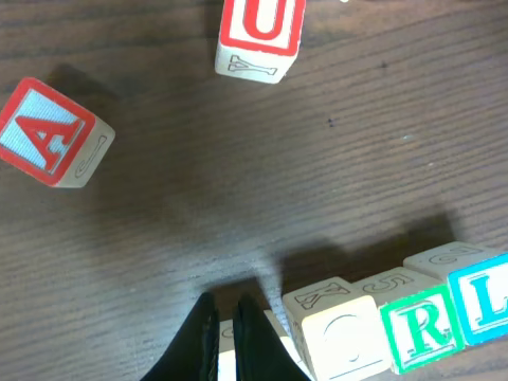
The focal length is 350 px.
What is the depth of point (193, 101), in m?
0.154
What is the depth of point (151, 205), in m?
0.152
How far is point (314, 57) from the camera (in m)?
0.159
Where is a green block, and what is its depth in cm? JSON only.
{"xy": [419, 318], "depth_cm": 13.1}
